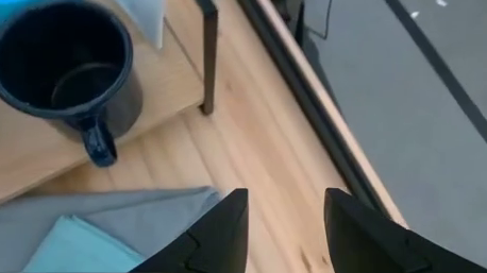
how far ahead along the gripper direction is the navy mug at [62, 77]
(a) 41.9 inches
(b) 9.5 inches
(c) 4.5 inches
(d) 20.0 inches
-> b
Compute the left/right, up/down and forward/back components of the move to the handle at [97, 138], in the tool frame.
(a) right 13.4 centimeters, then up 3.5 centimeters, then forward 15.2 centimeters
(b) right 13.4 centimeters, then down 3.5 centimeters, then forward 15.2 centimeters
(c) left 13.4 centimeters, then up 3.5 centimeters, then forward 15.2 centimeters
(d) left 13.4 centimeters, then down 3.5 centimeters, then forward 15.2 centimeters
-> d
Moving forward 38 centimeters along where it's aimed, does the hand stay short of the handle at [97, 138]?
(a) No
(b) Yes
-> a
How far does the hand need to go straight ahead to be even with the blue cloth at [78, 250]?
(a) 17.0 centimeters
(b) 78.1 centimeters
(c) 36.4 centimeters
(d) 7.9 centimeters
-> a
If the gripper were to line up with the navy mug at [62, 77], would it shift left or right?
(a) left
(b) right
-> a
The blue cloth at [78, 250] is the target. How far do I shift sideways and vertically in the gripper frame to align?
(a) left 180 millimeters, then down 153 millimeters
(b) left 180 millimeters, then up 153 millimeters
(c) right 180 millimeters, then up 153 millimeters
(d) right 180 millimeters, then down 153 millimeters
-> a
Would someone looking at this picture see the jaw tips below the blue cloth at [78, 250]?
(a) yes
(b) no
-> b
